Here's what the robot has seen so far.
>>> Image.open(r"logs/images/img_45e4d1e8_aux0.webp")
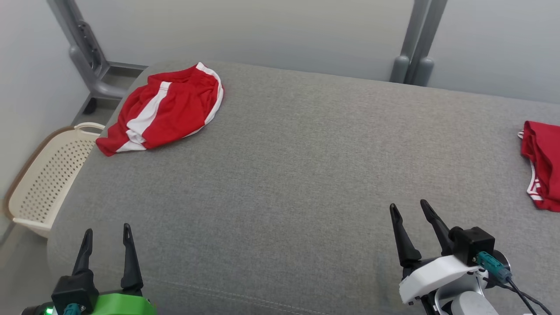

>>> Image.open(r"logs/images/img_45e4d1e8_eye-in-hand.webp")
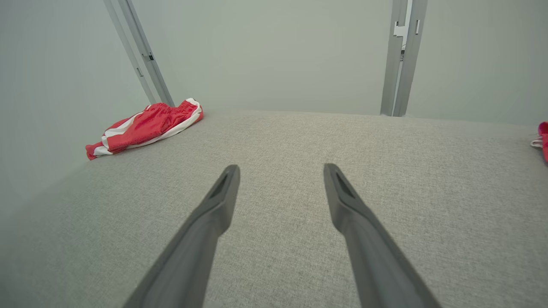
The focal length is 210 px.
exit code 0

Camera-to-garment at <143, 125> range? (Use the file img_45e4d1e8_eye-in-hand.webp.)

Somewhere near 44.0 centimetres.

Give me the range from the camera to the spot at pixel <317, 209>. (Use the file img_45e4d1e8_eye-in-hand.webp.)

Its depth is about 23.1 centimetres.

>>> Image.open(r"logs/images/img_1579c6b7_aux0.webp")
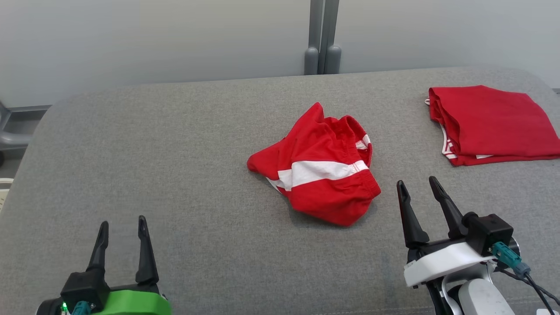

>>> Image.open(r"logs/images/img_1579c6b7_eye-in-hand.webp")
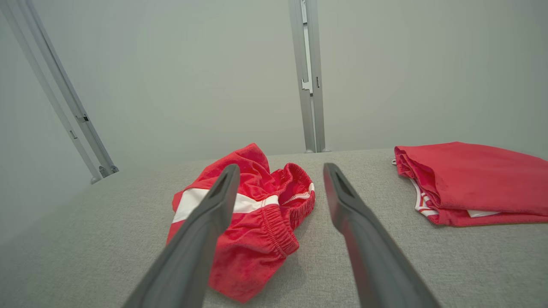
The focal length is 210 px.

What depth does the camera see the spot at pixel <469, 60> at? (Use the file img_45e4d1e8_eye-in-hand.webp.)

It's roughly 52.2 centimetres from the lens.

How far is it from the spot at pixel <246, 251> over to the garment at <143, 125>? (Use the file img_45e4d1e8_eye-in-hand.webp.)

About 37.2 centimetres, straight-line.

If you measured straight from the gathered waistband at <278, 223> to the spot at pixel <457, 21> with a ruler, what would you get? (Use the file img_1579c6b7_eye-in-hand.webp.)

approx 76.1 centimetres

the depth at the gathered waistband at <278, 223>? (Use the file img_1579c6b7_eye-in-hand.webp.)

Estimated at 20.5 centimetres.

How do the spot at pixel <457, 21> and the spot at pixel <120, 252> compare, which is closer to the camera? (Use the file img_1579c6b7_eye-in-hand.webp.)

I'd say the spot at pixel <120, 252>.

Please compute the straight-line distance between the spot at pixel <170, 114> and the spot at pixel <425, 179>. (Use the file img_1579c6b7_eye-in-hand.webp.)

That's roughly 88.3 centimetres.

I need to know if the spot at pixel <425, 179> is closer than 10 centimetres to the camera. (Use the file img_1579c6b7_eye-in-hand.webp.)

No

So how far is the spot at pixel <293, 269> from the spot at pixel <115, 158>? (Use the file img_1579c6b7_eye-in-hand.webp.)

Around 113.7 centimetres, point to point.

